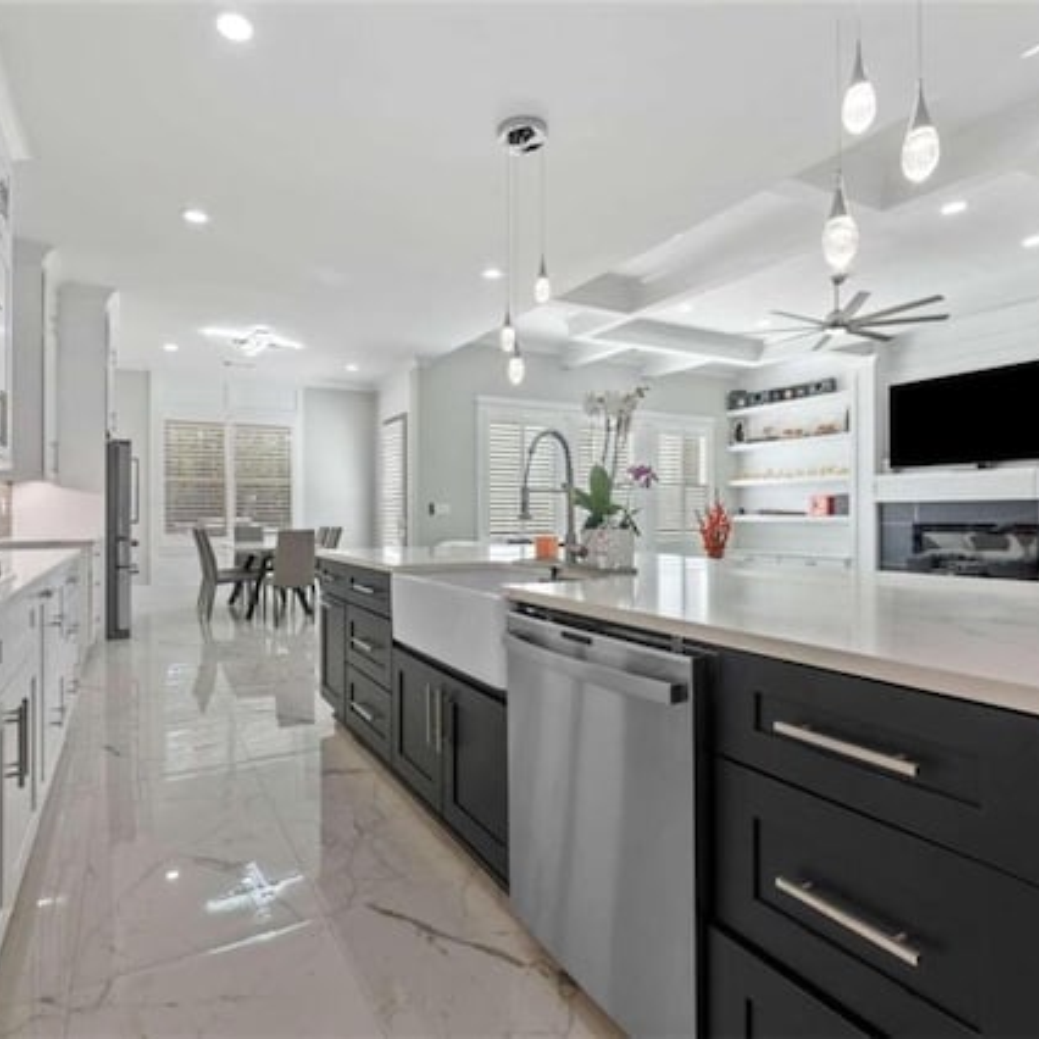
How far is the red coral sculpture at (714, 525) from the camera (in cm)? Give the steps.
Opposite edges: (715, 498), (715, 559)
Physical size ~ 34.7 cm
Size in the image = 559 - 498 = 61 px
Focal length ~ 670 px
Depth = focal length * physical size / size in the image = 670 * 34.7 / 61 = 381.1 cm
